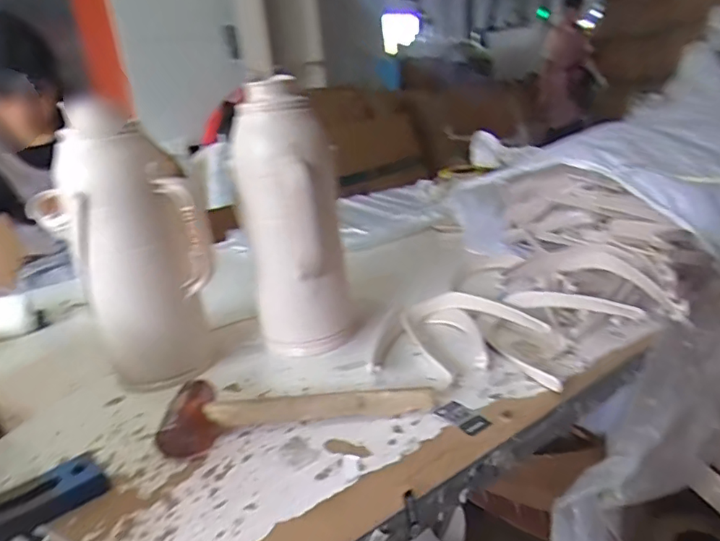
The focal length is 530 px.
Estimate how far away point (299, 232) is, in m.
0.663
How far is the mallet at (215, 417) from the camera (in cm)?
58.6
